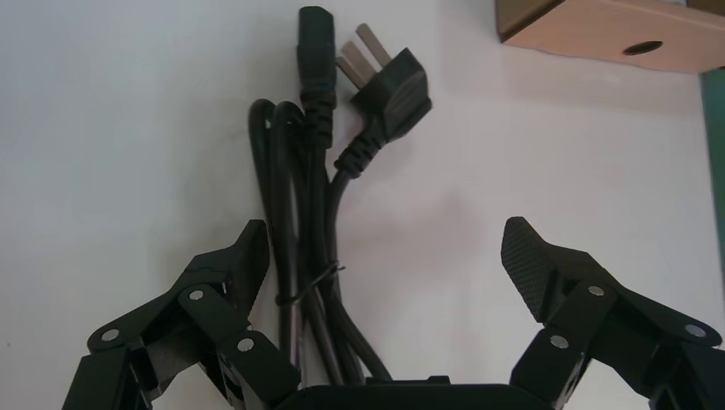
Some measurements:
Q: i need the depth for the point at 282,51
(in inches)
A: That's 6.5 inches.
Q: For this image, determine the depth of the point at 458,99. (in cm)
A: The camera is 19.9 centimetres from the point at 458,99.
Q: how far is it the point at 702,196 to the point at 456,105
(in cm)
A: Around 21.9 centimetres.
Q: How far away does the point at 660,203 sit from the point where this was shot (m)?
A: Roughly 0.254 metres.
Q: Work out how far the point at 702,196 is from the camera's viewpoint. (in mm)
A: Approximately 273 millimetres.
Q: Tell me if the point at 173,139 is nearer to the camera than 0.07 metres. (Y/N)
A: N
